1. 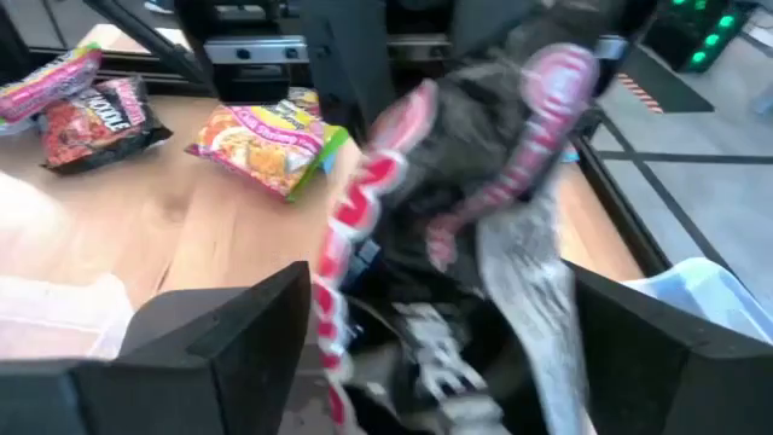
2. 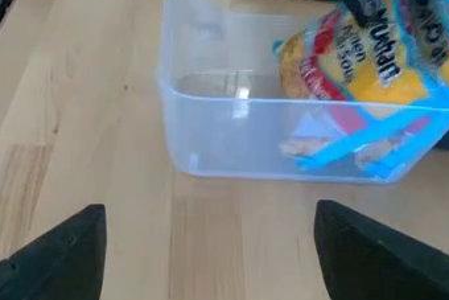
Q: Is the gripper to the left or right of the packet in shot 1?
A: right
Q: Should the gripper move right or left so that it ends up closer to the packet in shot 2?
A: right
